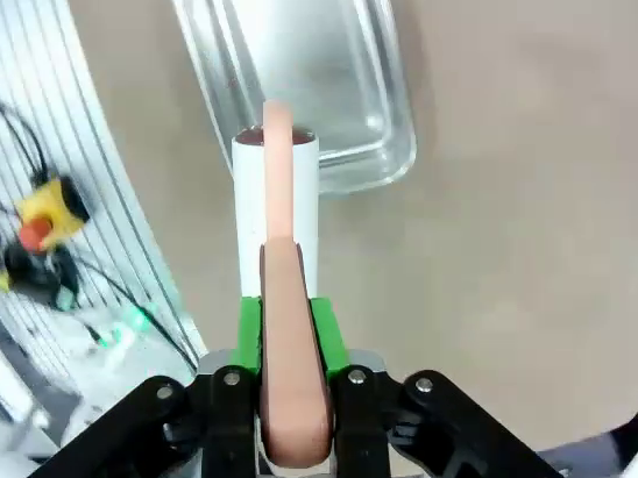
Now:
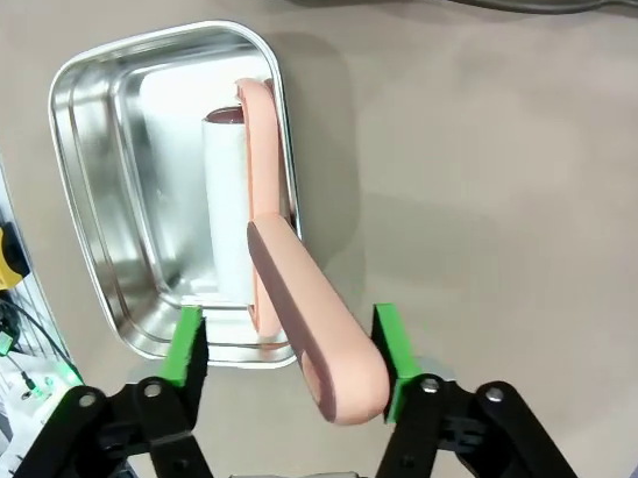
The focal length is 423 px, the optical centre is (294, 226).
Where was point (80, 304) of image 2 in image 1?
[178, 196]
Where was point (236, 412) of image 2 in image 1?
[333, 274]
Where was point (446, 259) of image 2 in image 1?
[493, 91]
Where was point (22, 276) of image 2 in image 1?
[84, 221]
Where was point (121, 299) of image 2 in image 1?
hidden
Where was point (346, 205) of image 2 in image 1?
[413, 54]
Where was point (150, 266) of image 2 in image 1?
hidden
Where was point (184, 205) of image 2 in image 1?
[281, 74]
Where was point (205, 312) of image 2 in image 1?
[307, 165]
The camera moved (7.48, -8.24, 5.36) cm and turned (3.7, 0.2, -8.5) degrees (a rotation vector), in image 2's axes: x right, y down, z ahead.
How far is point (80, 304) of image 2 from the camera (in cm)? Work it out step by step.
Same point in image 1: (178, 196)
Lens distortion: too large to triangulate
Depth ≈ 31.5 cm
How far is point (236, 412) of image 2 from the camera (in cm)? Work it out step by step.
Same point in image 1: (333, 274)
Lens distortion: too large to triangulate
Depth ≈ 33.1 cm
